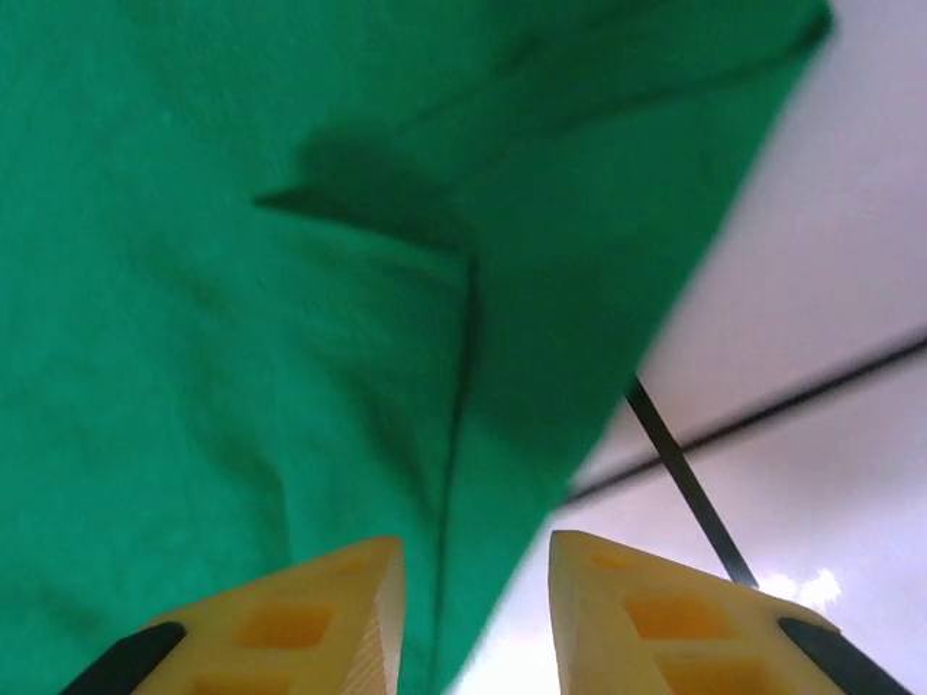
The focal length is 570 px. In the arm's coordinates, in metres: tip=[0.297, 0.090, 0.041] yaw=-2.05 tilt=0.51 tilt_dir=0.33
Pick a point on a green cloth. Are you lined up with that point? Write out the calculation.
Green cloth: pixel (345, 261)
Going straight down, the gripper lands at: (524, 504)
Offset right in the picture ≈ -0.039 m
Offset up in the picture ≈ 0.051 m
Picture right, in the arm's axes = (cos(yaw), sin(yaw)) = (cos(-2.05), sin(-2.05)) = (-0.461, -0.887)
Picture up, in the arm's axes = (-sin(yaw), cos(yaw)) = (0.887, -0.461)
Move = offset right × picture right + offset up × picture up = -0.039 × (-0.461, -0.887) + 0.051 × (0.887, -0.461) = (0.063, 0.011) m
Target = tip + move = (0.297, 0.090) + (0.063, 0.011) = (0.360, 0.101) m
Length of the move = √(0.063² + 0.011²) = 0.064 m
Lined up (within 0.02 m)? 0.064 ≥ 0.02, so no
